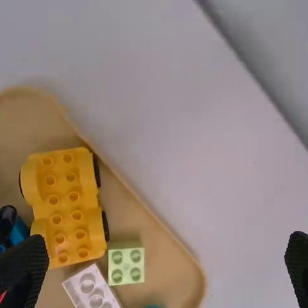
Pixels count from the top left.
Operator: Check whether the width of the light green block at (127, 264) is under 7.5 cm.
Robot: Yep.
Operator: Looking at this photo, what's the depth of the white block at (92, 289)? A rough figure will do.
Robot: 22 cm.
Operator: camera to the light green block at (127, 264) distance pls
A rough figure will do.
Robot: 22 cm.
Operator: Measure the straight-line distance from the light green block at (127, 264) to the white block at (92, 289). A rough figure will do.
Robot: 4 cm.
